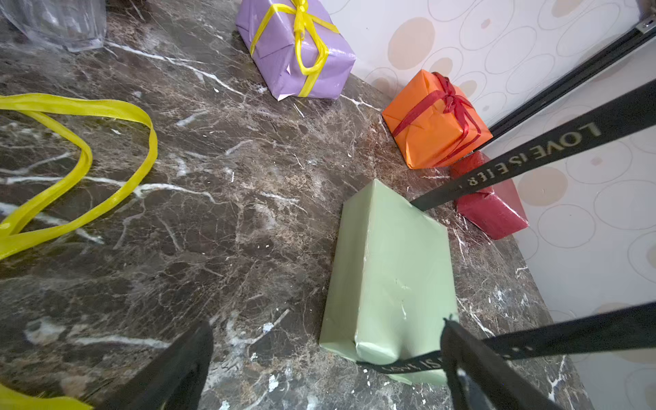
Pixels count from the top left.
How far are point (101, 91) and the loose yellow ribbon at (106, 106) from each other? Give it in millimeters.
30

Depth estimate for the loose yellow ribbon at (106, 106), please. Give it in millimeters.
200

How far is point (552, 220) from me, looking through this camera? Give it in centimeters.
60.0

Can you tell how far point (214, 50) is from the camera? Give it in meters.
0.316

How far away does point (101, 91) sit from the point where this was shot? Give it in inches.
8.4

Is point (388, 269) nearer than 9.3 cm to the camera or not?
no

